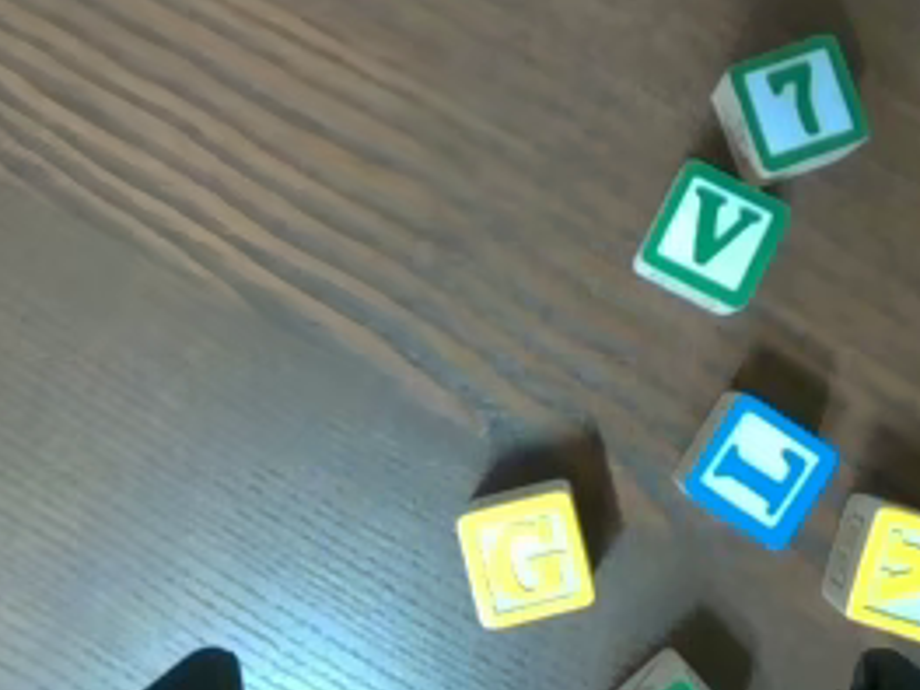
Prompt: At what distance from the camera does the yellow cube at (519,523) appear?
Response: Around 29.1 centimetres.

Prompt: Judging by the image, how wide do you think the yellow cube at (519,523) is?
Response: 2.9 centimetres, roughly.

